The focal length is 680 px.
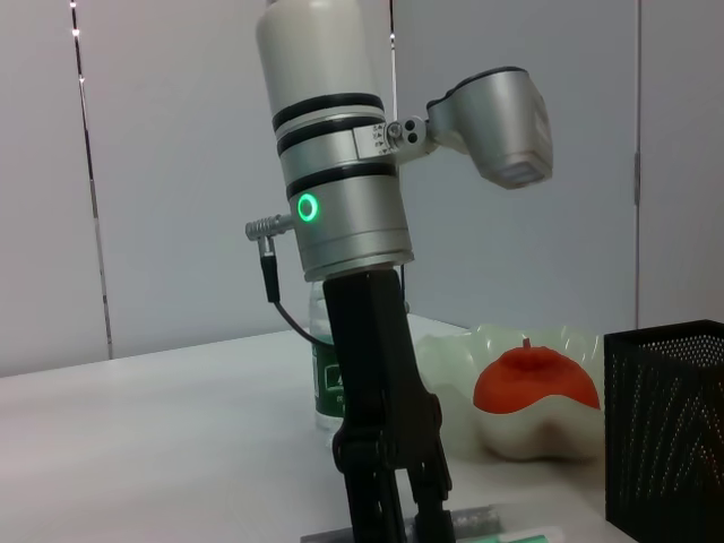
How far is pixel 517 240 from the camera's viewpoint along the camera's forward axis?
794 millimetres

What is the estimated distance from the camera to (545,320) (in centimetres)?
76.9

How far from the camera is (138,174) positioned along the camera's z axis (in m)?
0.843

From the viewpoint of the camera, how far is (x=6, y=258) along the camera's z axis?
79.1 cm

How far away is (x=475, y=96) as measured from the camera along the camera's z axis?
28.1 cm

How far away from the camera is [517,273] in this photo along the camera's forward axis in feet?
2.626

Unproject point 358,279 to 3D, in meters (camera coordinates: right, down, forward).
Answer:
(-0.005, 0.003, 0.306)

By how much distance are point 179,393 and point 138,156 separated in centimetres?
31.7

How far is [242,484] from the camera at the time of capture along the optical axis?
472mm

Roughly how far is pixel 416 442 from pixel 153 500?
0.752ft

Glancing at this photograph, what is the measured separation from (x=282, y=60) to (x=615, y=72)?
0.450 m

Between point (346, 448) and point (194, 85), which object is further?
point (194, 85)

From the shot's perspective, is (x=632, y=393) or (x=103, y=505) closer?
(x=632, y=393)

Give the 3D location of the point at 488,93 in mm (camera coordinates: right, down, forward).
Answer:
(48, -73, 279)

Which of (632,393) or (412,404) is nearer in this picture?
(412,404)

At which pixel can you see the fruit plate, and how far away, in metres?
(509, 434), 0.451 metres

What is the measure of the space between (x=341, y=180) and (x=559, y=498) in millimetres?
259

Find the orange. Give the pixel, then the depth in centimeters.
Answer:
[537,379], 48.3 centimeters

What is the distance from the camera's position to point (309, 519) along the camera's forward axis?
418 mm
